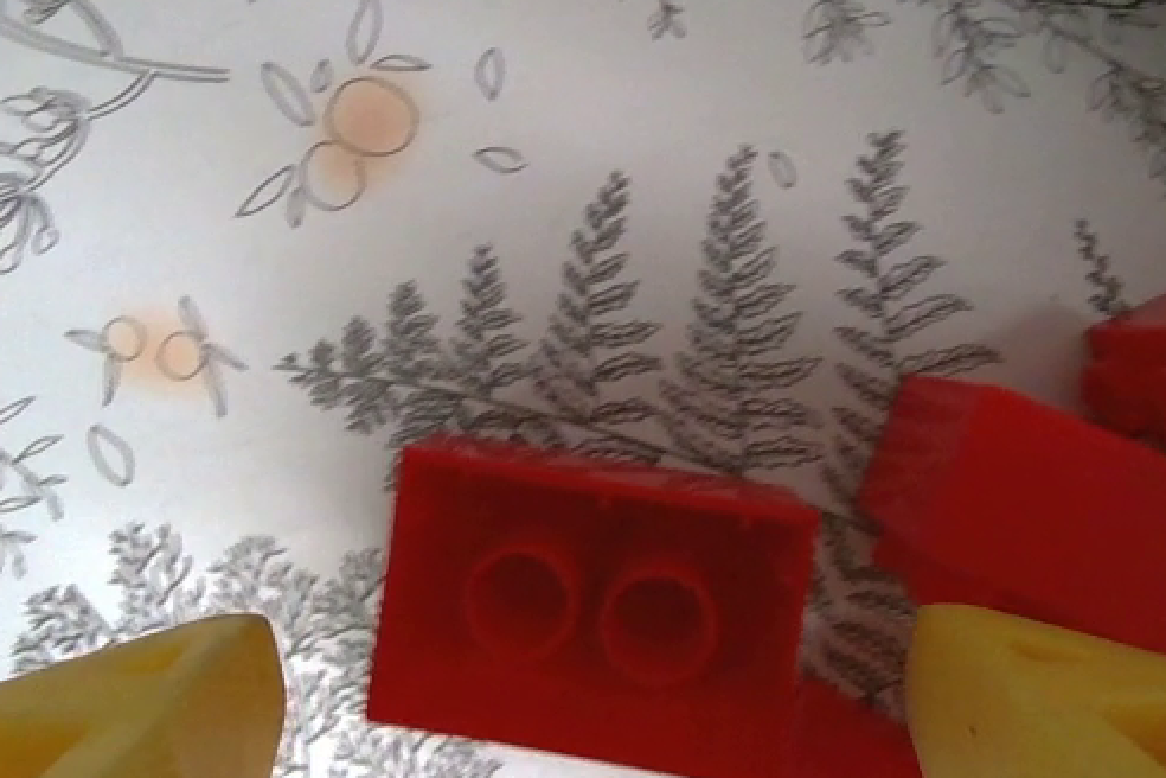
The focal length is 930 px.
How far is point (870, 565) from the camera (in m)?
0.12
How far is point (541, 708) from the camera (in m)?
0.10
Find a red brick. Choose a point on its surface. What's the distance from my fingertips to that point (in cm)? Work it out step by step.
Where the fingertips would meet: pixel (594, 653), depth ~ 9.3 cm
Red brick: pixel (588, 606), depth ~ 10.6 cm
Ahead = object depth - fingertip depth = 10.6 - 9.3 = 1.3 cm
Right of the fingertips ~ 0.0 cm
Down from the fingertips ~ 0.0 cm
Straight-line distance = sqrt(ahead**2 + right**2 + down**2) = sqrt(1.3**2 + 0.0**2 + 0.0**2) = 1.3 cm
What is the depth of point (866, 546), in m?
0.12
